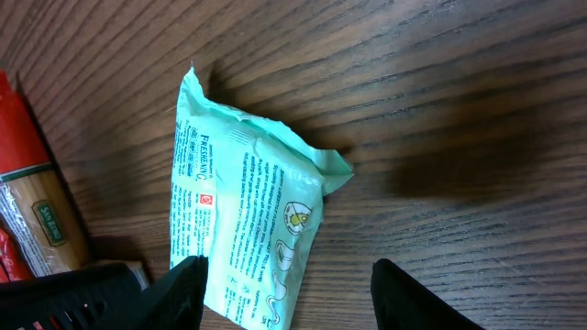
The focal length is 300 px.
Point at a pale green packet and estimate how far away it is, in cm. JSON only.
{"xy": [253, 179], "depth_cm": 10.8}
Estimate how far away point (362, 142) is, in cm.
11.5
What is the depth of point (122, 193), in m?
0.19
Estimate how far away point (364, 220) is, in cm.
12.5
